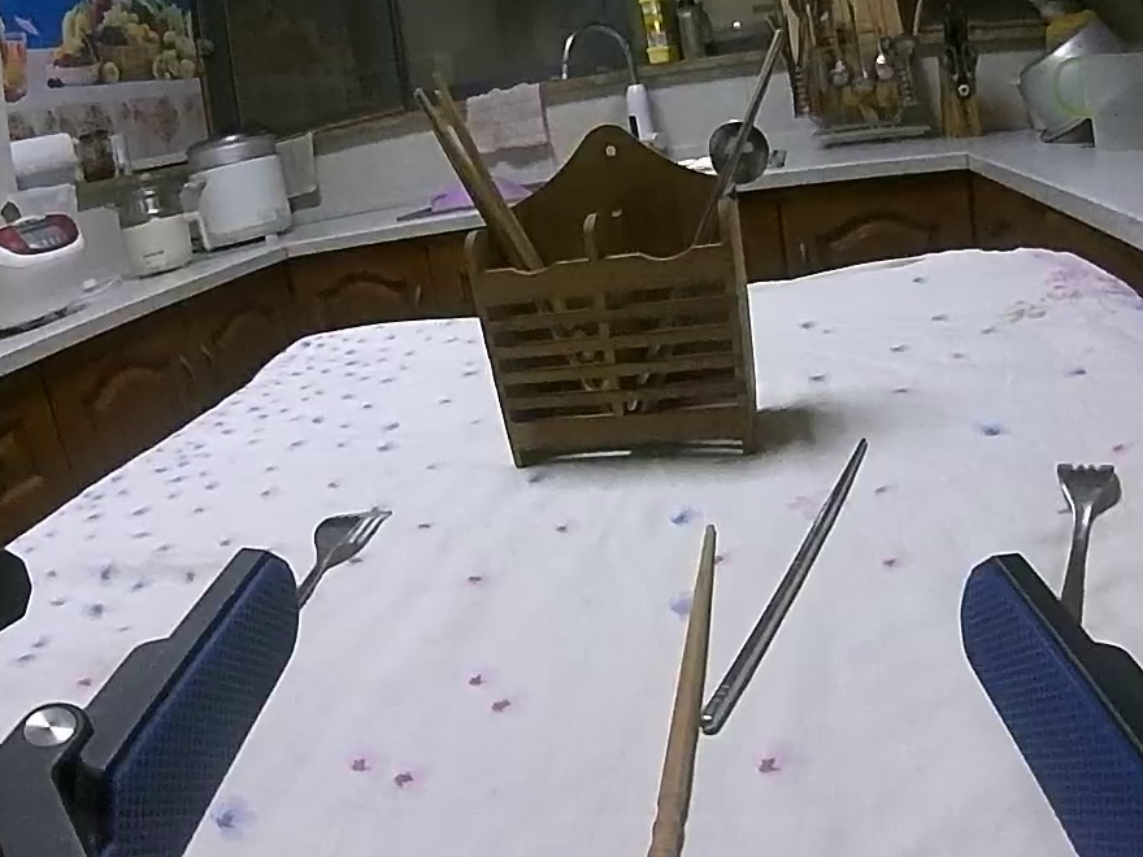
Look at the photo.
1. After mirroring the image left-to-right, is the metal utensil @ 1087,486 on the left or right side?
left
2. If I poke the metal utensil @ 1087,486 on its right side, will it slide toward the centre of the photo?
yes
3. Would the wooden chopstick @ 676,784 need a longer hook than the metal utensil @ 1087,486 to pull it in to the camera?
no
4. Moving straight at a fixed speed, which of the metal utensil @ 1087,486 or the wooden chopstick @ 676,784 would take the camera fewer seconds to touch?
the wooden chopstick
